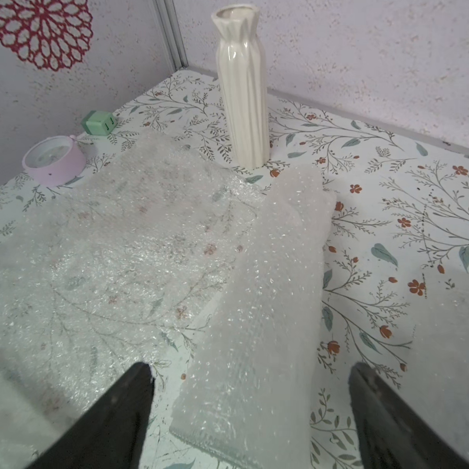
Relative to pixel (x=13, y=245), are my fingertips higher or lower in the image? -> Lower.
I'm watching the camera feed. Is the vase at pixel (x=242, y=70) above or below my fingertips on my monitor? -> Above.
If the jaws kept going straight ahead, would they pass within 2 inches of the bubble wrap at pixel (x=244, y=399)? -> No.
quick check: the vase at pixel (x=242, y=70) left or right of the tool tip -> Left.
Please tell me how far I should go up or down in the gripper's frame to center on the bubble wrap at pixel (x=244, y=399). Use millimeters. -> Down 79 millimeters.
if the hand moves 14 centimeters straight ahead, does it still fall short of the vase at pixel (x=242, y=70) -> Yes.
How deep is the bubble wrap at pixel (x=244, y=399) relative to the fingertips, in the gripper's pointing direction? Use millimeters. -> 43 millimeters.
